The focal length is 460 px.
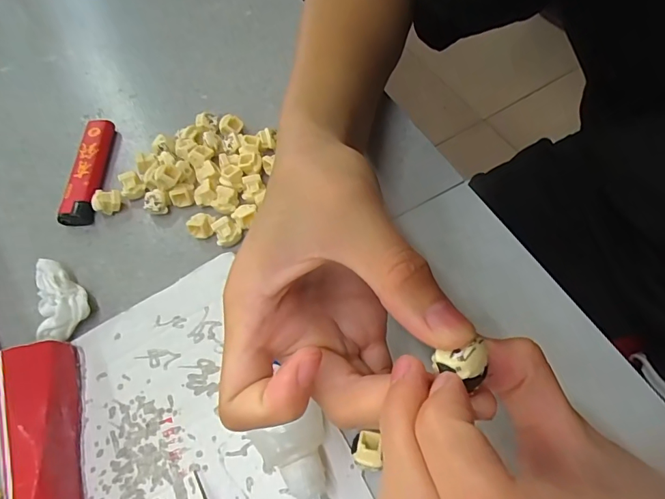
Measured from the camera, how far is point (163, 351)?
0.784 ft

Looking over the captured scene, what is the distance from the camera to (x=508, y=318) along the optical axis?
0.766 feet

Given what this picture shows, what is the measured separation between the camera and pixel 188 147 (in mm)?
289

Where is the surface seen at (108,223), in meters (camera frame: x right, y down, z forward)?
(-0.138, -0.016, 0.283)

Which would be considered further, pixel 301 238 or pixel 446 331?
pixel 301 238

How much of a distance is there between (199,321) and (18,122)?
8.78 inches

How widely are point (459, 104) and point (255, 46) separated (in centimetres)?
100.4

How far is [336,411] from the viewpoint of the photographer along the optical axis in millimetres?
155

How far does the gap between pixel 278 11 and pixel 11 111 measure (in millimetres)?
217

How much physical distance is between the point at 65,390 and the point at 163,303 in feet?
0.201

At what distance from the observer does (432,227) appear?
26.4 cm

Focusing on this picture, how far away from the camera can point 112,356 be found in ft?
0.789

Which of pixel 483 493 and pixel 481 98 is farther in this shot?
pixel 481 98

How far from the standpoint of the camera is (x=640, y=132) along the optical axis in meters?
0.359

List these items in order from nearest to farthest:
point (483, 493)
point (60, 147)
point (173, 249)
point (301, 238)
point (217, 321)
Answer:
point (483, 493)
point (301, 238)
point (217, 321)
point (173, 249)
point (60, 147)

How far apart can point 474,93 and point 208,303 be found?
3.868ft

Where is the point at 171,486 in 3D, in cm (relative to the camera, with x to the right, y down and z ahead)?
(-7.2, 10.7, 20.7)

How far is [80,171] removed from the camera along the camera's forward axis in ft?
0.953

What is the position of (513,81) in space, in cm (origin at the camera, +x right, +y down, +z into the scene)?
(49.3, -45.9, 125.4)

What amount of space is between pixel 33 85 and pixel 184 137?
0.156 metres

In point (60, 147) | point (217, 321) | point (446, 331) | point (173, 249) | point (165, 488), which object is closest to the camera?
point (446, 331)

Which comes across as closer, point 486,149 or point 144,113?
point 144,113

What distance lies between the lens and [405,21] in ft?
1.018
